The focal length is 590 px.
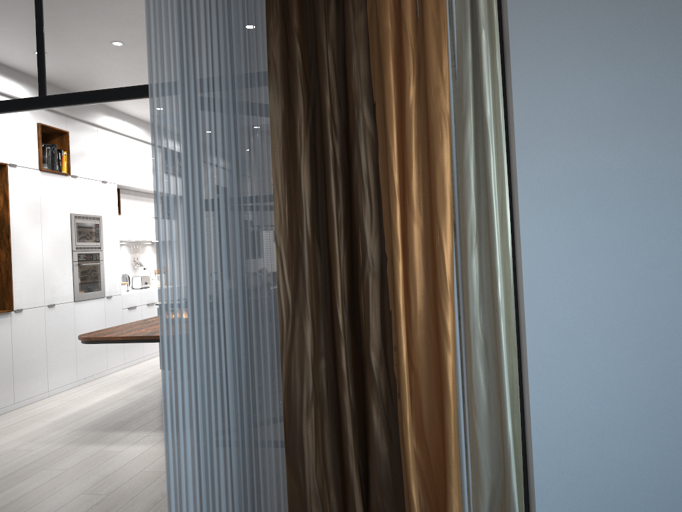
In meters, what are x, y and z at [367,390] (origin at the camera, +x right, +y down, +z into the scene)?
(0.09, 0.52, 2.07)

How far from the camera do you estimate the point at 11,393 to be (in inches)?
224

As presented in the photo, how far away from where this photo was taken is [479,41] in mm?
2032

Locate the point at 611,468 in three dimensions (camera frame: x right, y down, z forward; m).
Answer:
(0.93, 0.78, 2.04)

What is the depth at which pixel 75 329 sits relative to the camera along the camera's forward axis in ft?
22.0

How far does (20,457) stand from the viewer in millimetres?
4274

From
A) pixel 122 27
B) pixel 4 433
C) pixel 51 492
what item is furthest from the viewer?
pixel 4 433

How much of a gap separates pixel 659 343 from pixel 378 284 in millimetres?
975

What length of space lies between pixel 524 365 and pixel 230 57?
1.61 m

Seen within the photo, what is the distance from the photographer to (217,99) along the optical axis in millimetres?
2261

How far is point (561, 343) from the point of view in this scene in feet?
6.80

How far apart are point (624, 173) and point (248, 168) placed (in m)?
1.34

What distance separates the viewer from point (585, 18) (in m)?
2.06

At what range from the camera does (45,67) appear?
8.88ft

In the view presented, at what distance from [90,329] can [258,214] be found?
5540 mm

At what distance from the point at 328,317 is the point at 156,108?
107 cm

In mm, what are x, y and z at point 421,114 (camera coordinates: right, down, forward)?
(287, -447, 2096)

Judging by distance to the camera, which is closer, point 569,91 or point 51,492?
point 569,91

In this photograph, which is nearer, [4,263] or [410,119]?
[410,119]

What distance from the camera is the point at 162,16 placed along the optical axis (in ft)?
7.58

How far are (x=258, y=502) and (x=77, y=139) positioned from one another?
5.86m

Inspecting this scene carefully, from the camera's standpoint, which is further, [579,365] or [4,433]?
[4,433]

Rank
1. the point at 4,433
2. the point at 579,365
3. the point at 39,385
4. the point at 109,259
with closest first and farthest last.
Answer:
the point at 579,365 → the point at 4,433 → the point at 39,385 → the point at 109,259
